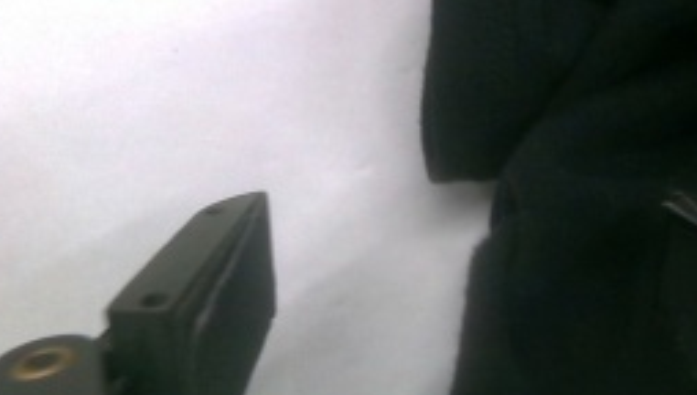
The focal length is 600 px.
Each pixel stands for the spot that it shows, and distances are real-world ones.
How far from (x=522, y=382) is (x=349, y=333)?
38 mm

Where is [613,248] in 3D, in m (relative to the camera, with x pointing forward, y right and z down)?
(0.125, 0.058, 0.011)

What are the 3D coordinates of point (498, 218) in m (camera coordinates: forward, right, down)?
(0.132, 0.034, 0.005)

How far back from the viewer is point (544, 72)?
14.8 centimetres

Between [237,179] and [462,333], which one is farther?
[237,179]

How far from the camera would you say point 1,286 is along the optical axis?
0.130 meters

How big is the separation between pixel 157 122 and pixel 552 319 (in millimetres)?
104

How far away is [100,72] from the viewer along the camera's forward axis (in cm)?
15.6

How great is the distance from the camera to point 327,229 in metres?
0.140

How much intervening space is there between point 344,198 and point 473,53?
47 mm

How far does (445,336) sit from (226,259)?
5.8 cm

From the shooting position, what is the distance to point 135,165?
5.69 inches

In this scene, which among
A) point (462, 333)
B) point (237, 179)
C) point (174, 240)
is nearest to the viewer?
point (174, 240)

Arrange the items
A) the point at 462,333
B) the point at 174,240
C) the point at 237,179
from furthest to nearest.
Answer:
1. the point at 237,179
2. the point at 462,333
3. the point at 174,240

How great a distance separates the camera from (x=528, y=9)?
14.0 centimetres

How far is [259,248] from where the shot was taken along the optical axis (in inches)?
3.84

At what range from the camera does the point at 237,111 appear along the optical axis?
0.504 feet

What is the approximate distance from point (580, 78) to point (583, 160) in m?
0.022

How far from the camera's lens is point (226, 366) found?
0.265ft

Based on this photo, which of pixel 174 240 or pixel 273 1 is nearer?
pixel 174 240

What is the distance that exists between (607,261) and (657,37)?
0.203 feet

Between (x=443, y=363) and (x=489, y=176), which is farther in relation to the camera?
(x=489, y=176)

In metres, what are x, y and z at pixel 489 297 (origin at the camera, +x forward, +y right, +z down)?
(0.121, 0.029, 0.021)
